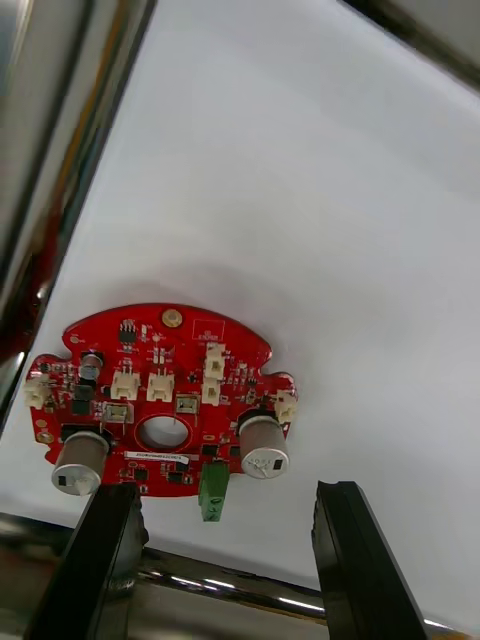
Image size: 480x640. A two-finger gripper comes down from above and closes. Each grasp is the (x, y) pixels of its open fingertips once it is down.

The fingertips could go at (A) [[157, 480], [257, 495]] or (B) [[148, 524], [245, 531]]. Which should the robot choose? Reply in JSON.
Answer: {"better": "A", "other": "misses"}

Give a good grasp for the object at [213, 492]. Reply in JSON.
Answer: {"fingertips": [[170, 479], [249, 488]]}

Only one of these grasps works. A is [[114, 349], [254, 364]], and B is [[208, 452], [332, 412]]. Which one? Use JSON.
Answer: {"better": "B", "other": "misses"}

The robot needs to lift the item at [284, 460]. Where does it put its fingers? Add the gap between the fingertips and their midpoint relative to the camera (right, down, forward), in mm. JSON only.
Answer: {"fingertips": [[185, 415], [333, 442]], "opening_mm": 57, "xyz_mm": [12, 43, 141]}

